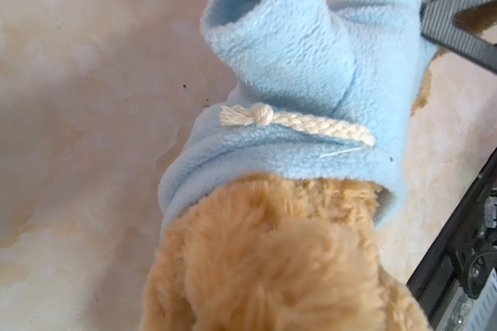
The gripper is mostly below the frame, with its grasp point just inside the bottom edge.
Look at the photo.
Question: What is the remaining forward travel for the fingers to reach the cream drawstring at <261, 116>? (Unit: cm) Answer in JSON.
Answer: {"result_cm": 3.5}

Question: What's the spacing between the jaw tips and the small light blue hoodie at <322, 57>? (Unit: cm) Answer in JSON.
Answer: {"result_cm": 8.1}

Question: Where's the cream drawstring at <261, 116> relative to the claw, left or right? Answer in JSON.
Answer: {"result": "right"}

